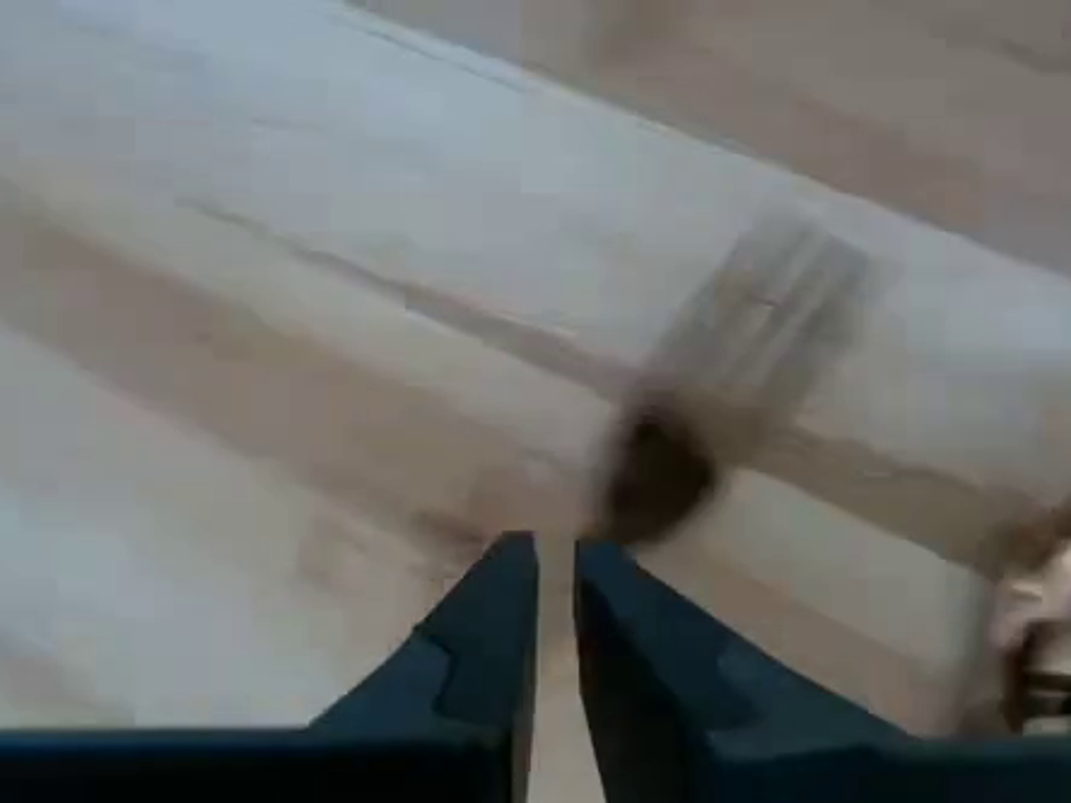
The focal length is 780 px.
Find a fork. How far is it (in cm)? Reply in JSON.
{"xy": [736, 341], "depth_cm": 12.9}
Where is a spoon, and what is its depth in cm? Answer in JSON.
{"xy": [662, 473], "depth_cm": 13.8}
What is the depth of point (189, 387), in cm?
16.7
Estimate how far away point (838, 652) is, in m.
0.135
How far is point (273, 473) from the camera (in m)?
0.165
